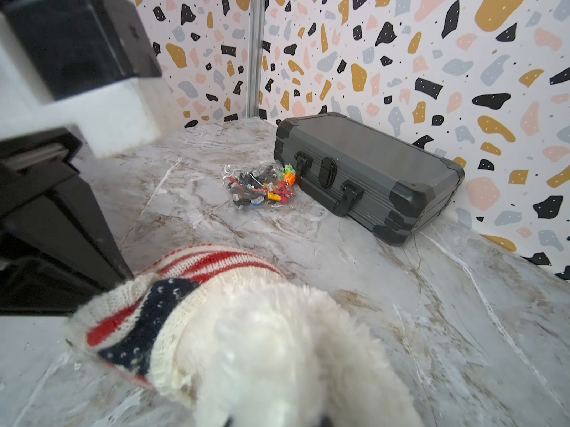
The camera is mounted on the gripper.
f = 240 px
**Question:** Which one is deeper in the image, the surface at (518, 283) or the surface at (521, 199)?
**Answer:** the surface at (521, 199)

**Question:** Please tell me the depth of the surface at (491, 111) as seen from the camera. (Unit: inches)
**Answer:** approximately 17.4 inches

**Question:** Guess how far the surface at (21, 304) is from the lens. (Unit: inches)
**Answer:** approximately 4.5 inches

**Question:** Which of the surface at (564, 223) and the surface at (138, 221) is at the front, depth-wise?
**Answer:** the surface at (138, 221)

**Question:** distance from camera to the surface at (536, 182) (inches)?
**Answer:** approximately 16.9 inches

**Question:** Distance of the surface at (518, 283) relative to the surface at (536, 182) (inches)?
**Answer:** approximately 6.8 inches

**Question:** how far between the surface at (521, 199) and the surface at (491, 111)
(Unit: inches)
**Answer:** approximately 6.3 inches

